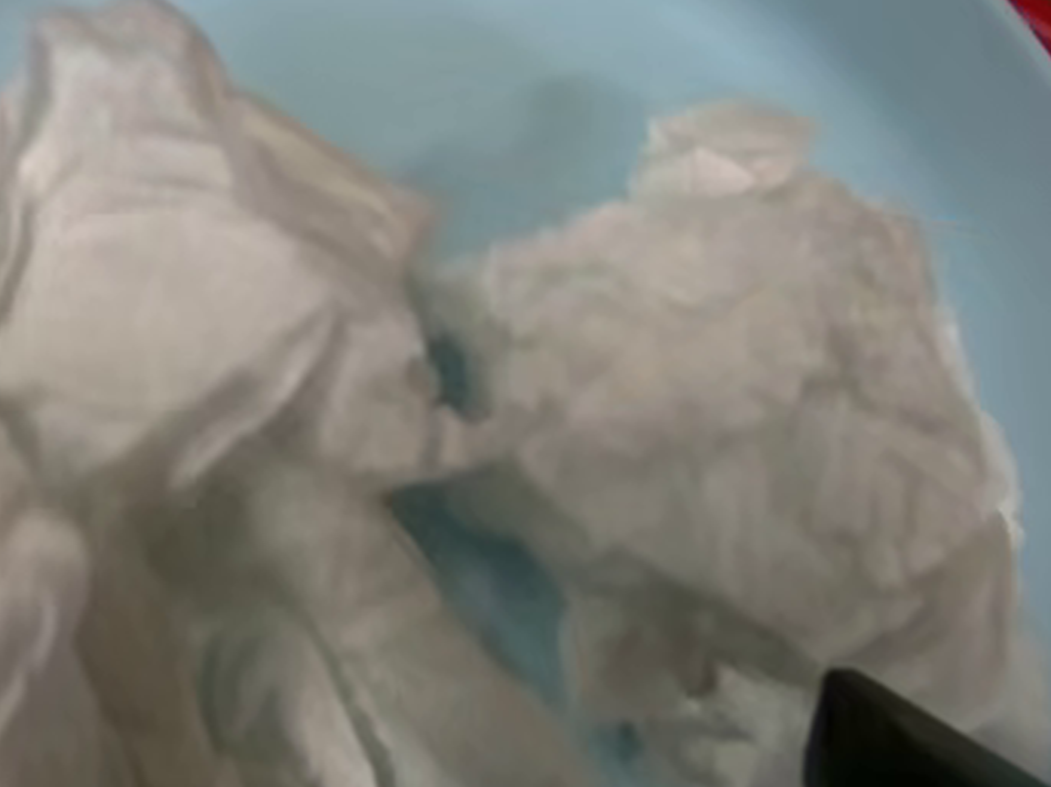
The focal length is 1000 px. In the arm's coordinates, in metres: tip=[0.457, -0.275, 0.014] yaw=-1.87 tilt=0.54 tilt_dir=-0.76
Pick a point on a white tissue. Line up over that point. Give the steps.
White tissue: pixel (749, 482)
Where the gripper would land: (383, 728)
Gap right in the image: about 0.034 m
Gap up in the image: about 0.024 m
Image right, in the arm's axes = (cos(yaw), sin(yaw)) = (cos(-1.87), sin(-1.87)) = (-0.295, -0.956)
Image up, in the arm's axes = (-sin(yaw), cos(yaw)) = (0.956, -0.295)
Move = gap right * image right + gap up * image up = 0.034 * (-0.295, -0.956) + 0.024 * (0.956, -0.295) = (0.013, -0.040) m
Goal = tip + move = (0.457, -0.275) + (0.013, -0.040) = (0.470, -0.315) m
Length of the move = sqrt(0.013^2 + (-0.040)^2) = 0.042 m
Lined up before moving (within 0.02 m)? 0.042 >= 0.02, so no
